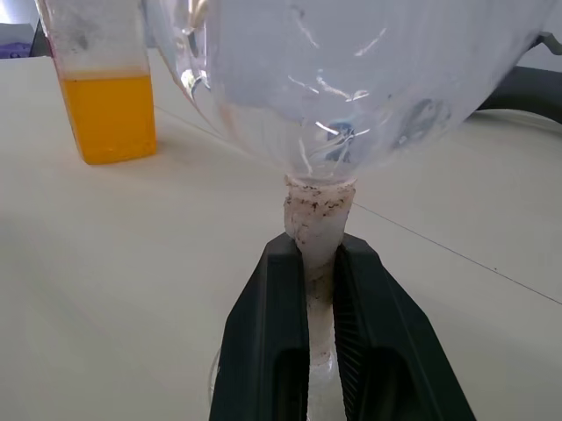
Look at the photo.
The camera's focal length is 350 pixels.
Q1. Depth comparison between the point at x=93, y=87 and the point at x=224, y=349: which is farther? Answer in a sentence.
A1. Between the point at x=93, y=87 and the point at x=224, y=349, the more distant from the lens is the point at x=93, y=87.

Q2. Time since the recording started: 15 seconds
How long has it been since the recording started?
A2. It has been 15 seconds since the recording started.

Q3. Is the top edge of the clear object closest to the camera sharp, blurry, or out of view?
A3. Out of view

Q4. Who is nearer to the camera, the point at x=123, y=353 or the stem at x=320, y=230? Answer in a sentence.
A4. Of the point at x=123, y=353 and the stem at x=320, y=230, the camera is closer to the stem at x=320, y=230.

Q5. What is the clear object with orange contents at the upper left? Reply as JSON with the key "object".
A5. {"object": "container of orange liquid"}

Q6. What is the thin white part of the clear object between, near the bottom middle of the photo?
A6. It is between the two dark gripper fingers.

